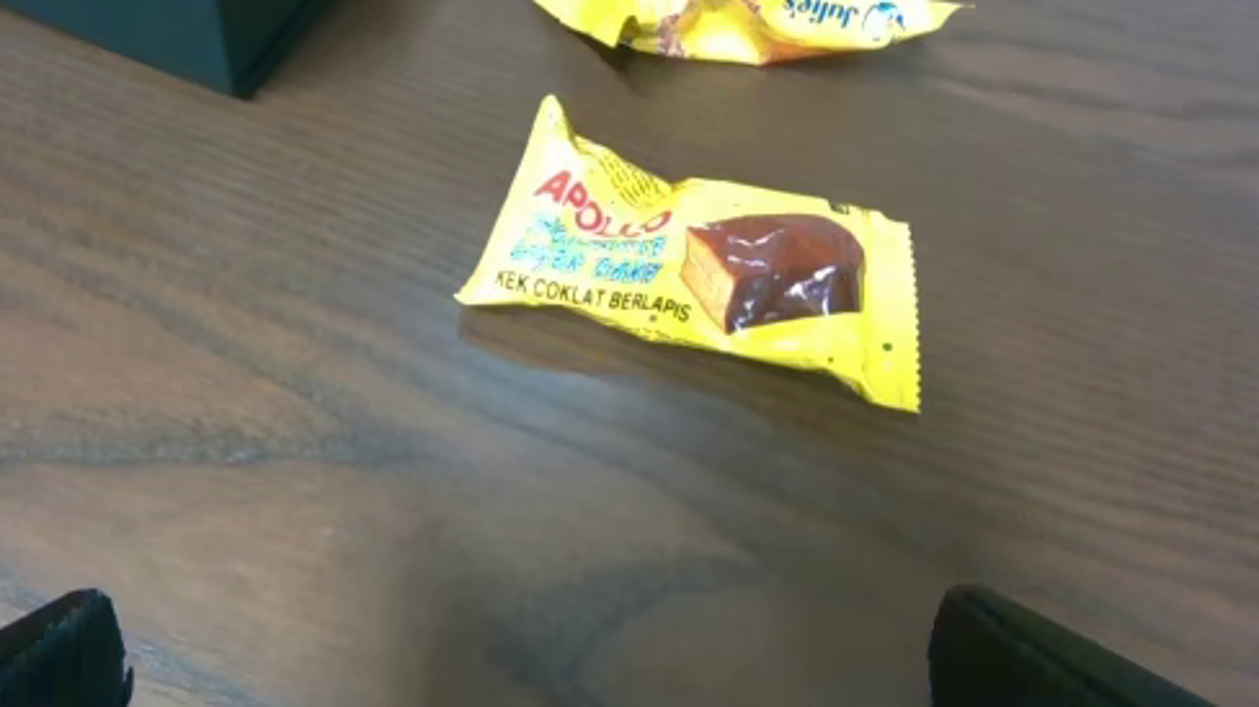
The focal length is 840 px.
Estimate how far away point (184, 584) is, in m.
0.17
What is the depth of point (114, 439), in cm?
18.1
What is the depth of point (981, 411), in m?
0.21
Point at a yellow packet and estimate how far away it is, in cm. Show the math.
Location: (746, 272)
Endpoints: (507, 200), (913, 298)
Size in the image = √((913 − 507)² + (298 − 200)²) = 418 px
Physical size ≈ 10.2 cm
Distance = focal length × physical size / size in the image = 840 × 10.2 / 418 = 20.5 cm
